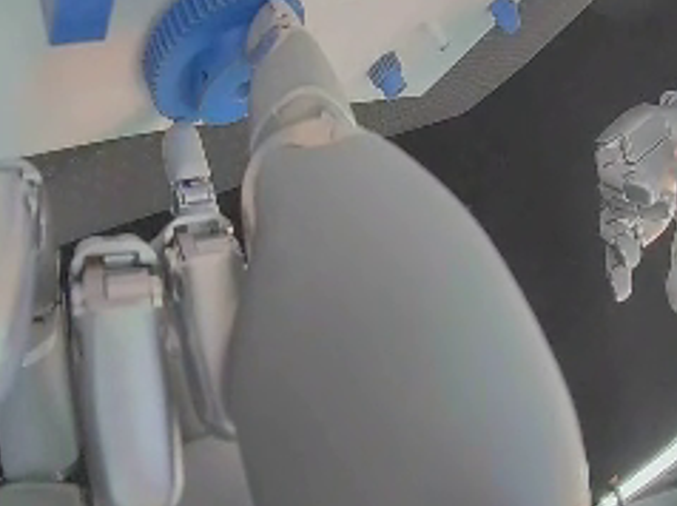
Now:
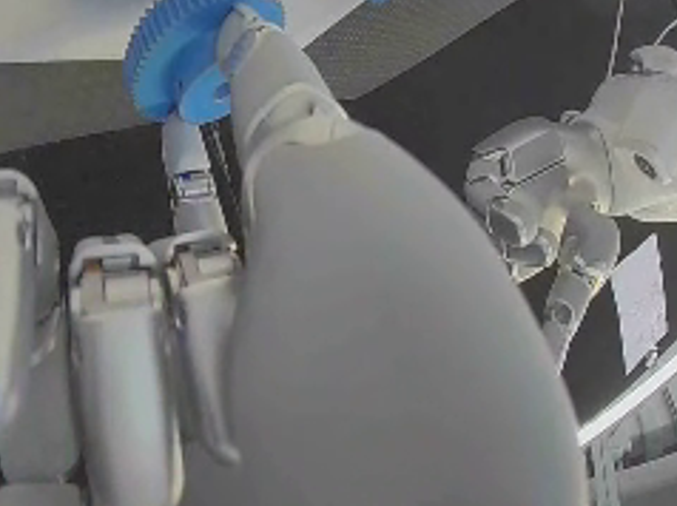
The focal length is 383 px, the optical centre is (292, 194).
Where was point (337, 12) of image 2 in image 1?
[471, 42]
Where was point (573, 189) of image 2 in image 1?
out of view
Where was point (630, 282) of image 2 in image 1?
out of view
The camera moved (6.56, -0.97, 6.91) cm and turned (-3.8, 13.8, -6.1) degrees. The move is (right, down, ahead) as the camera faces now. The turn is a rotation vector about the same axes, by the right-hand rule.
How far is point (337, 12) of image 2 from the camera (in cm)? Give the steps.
Match in image 1: (471, 42)
Lens distortion: too large to triangulate
Depth ~ 29.1 cm
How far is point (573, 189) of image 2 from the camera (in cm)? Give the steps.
Match in image 1: out of view, so can't triangulate
Depth ~ 20.8 cm
